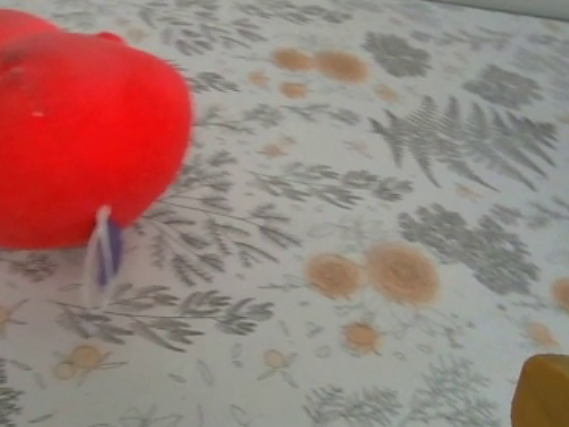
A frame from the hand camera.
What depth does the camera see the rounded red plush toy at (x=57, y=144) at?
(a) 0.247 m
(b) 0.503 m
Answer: a
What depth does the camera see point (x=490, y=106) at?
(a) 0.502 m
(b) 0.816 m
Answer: a
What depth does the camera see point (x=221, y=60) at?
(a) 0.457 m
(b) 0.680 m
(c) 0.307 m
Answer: a
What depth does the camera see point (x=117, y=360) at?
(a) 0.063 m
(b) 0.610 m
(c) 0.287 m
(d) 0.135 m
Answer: c
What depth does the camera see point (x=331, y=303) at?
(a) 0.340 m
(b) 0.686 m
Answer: a
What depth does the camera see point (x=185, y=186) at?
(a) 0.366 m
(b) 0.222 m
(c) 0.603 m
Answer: a
